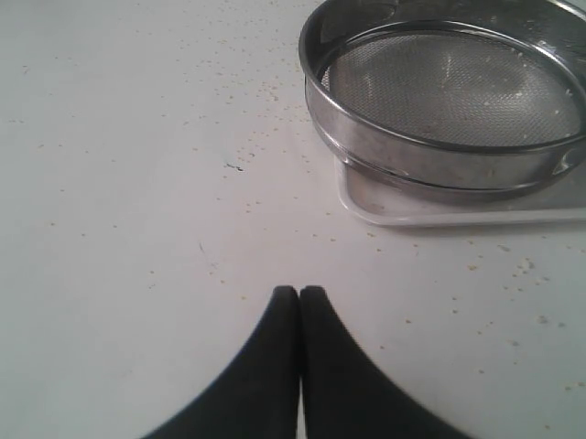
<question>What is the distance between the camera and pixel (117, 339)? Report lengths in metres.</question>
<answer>0.238 metres</answer>
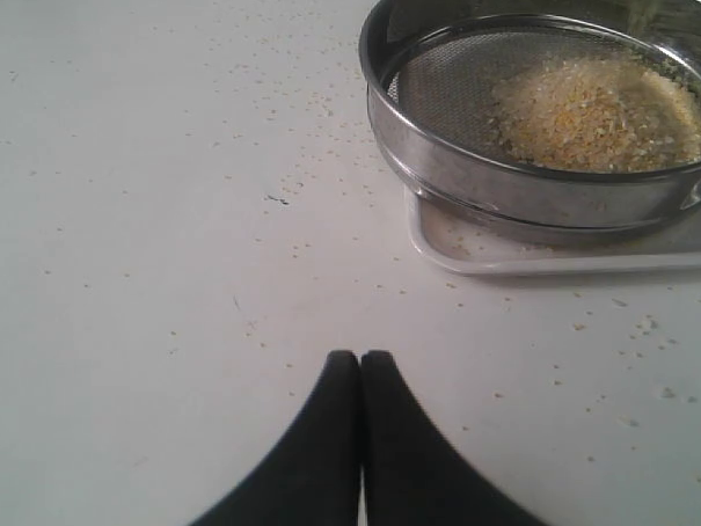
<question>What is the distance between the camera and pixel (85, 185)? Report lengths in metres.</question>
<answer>0.340 metres</answer>
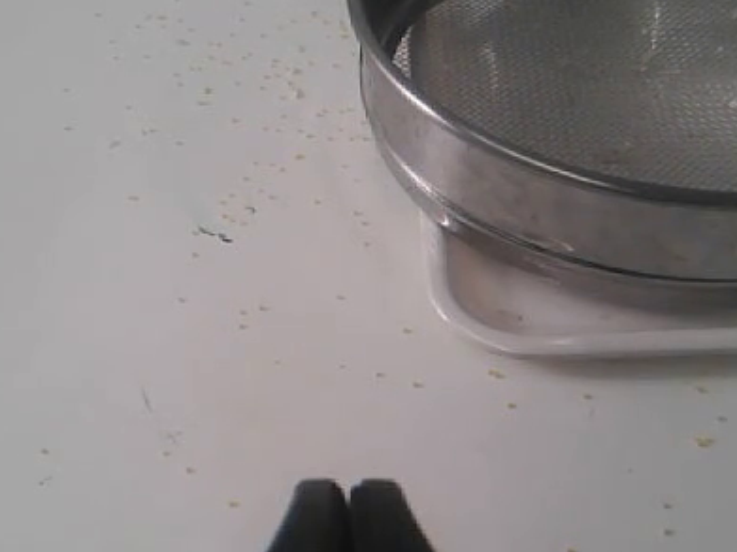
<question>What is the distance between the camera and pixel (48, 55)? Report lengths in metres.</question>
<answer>0.400 metres</answer>
